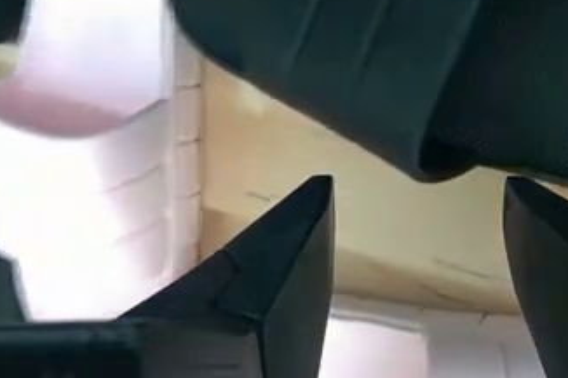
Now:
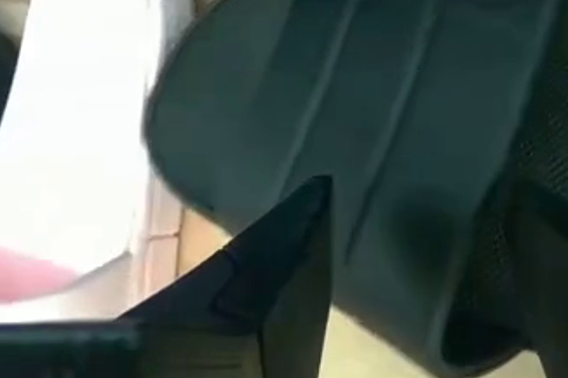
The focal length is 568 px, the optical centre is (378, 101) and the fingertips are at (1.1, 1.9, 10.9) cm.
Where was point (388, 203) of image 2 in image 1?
[380, 62]
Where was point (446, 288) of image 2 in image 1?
[421, 120]
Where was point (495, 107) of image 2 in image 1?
out of view
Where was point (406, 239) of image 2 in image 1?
[393, 86]
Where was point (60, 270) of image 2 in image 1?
[109, 113]
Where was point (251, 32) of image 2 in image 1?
out of view
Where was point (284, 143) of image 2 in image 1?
[298, 15]
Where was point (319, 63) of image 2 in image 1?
out of view
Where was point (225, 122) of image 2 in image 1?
out of view
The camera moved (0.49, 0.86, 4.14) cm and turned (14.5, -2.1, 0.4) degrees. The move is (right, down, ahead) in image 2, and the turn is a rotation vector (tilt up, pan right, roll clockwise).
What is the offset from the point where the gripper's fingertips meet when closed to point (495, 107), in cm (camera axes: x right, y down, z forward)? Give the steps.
In image 1: out of view, so can't triangulate
Depth ≈ 11.7 cm
Right of the camera = (x - centre x) × depth / focal length = (495 - 378) × 11.7 / 568 = 2.4 cm
Down from the camera = (y - centre y) × depth / focal length = (107 - 101) × 11.7 / 568 = 0.1 cm
From the fingertips = (right, down, depth) - fingertips = (2.4, 0.1, 11.7) - (1.1, 1.9, 10.9) = (1.3, -1.8, 0.8) cm
If I closed now, would that point be between the fingertips? maybe
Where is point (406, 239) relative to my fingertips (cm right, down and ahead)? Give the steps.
In image 1: (393, 86)
Lens distortion: small
Corrected for the turn = (393, 86) rotated by (-14.5, 2.1, -0.4) degrees = (415, 232)
Shift in x = 415 - 406 = 9 px, too small to triangulate
Depth ≈ 11.9 cm
Right of the camera = (x - centre x) × depth / focal length = (406 - 378) × 11.9 / 568 = 0.6 cm
Down from the camera = (y - centre y) × depth / focal length = (239 - 101) × 11.9 / 568 = 2.9 cm
From the fingertips = (right, down, depth) - fingertips = (0.6, 2.9, 11.9) - (1.1, 1.9, 10.9) = (-0.5, 1.0, 1.0) cm
If I closed now, would that point be between the fingertips? maybe
